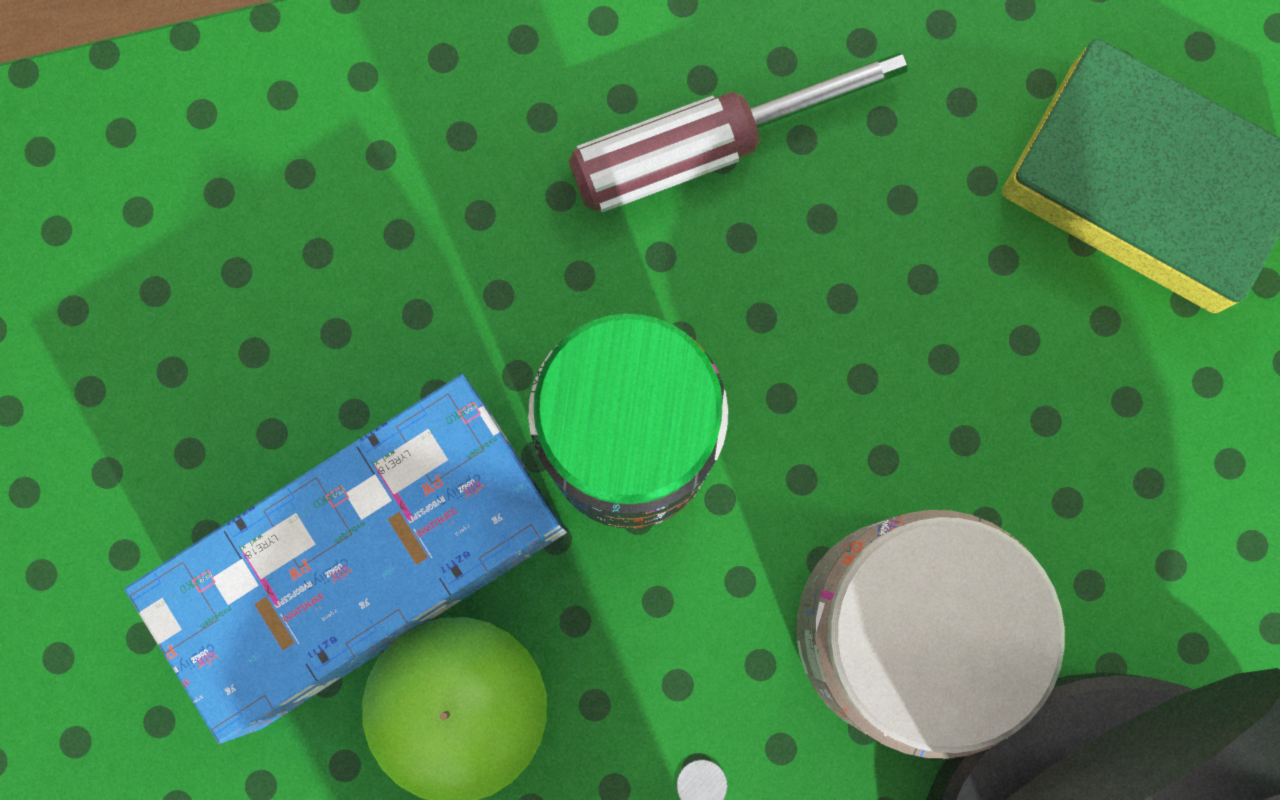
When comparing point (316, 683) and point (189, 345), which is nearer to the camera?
point (316, 683)

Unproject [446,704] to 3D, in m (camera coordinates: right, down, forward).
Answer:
(-0.066, 0.103, 0.622)

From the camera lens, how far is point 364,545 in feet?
2.02

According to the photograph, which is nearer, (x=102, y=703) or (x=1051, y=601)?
(x=1051, y=601)

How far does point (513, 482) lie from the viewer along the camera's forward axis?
0.62 metres

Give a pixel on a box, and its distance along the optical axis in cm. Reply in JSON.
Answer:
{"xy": [344, 561], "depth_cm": 61.5}

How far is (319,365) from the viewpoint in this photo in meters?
0.69

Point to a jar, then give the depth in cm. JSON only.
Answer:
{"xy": [931, 633], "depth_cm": 58.8}

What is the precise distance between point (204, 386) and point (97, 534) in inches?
2.67

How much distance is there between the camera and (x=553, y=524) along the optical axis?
2.021 ft

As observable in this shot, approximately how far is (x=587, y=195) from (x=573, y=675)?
178 mm

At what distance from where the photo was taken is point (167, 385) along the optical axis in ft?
2.28

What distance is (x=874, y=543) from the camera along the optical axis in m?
0.59

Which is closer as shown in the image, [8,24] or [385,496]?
[385,496]

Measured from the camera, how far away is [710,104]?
0.68 metres

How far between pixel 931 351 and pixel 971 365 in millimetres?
16

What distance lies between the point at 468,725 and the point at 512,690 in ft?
0.06

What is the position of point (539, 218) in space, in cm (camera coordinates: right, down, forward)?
(-3.8, -6.9, 70.1)

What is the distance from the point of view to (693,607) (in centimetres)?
68.6
